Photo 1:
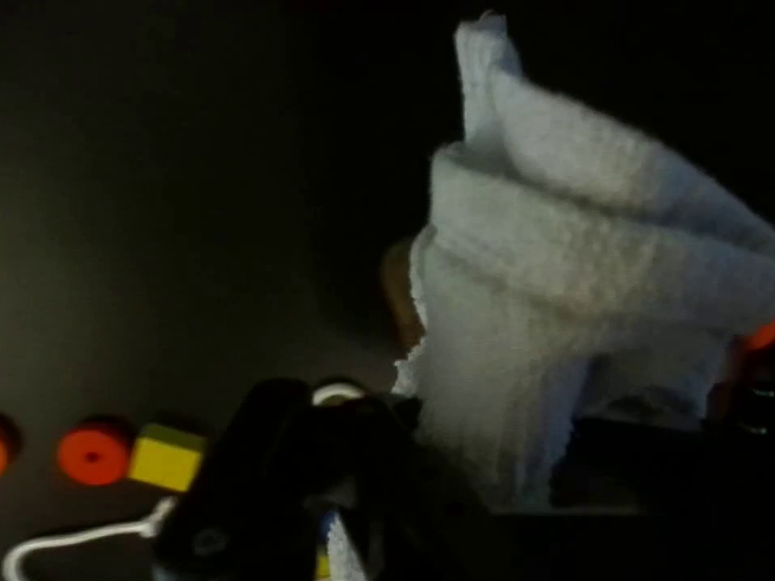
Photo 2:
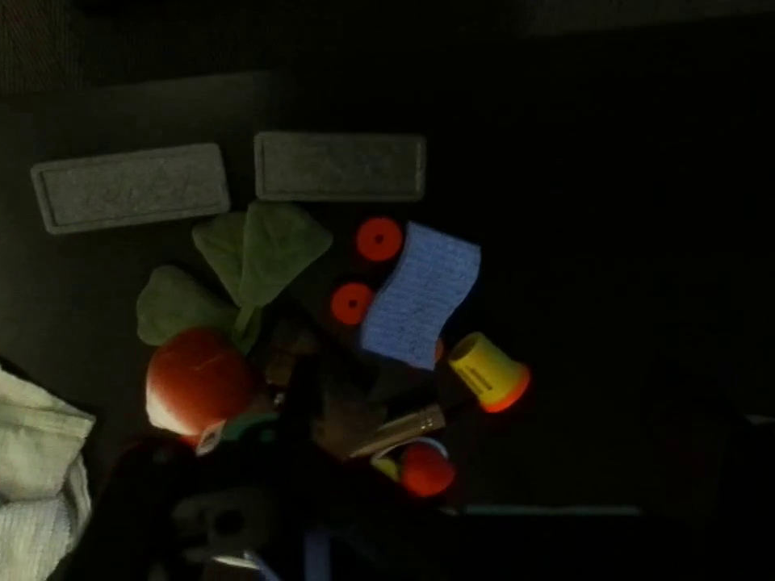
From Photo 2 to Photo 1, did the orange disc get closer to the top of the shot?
no

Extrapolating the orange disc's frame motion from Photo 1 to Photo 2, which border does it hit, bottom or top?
top

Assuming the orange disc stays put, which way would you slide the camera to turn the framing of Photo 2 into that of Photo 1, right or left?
right

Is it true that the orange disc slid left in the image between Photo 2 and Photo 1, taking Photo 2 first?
yes

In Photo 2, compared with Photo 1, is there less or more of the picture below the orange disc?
more

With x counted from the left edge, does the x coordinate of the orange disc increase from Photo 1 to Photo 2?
yes

